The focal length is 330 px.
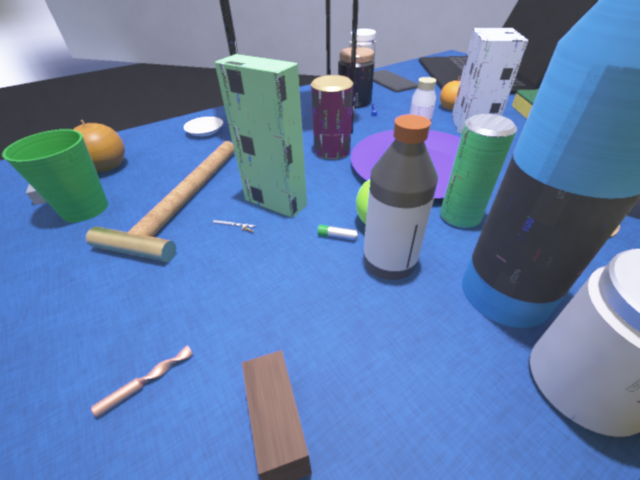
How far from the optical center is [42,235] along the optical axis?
0.446 m

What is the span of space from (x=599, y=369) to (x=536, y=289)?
78 mm

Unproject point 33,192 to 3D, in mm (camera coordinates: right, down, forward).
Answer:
(-428, -71, 488)

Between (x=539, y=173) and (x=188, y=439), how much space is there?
0.331 m

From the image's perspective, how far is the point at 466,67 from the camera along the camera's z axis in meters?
0.617

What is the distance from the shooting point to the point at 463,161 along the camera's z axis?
377 mm

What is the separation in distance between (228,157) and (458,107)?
459 millimetres

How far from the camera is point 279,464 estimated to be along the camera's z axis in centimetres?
20.4

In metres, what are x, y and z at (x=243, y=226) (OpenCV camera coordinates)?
(-0.102, -0.018, 0.437)

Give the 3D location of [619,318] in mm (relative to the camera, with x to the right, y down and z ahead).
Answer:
(185, 48, 202)

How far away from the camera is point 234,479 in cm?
23.7

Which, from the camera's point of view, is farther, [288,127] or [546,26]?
[546,26]

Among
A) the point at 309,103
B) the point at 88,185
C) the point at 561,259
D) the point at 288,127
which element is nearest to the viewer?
the point at 561,259

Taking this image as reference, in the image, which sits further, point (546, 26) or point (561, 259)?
point (546, 26)

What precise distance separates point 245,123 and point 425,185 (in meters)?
0.232

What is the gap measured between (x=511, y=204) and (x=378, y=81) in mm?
712

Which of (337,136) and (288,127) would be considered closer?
(288,127)

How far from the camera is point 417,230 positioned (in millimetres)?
325

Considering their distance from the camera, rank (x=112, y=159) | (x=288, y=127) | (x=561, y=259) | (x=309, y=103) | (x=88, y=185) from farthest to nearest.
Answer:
(x=309, y=103) → (x=112, y=159) → (x=88, y=185) → (x=288, y=127) → (x=561, y=259)

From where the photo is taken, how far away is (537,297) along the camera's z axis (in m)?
0.289

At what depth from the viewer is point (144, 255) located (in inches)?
15.47

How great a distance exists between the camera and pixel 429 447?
24.9 centimetres

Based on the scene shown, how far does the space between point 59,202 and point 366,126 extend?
1.757 feet
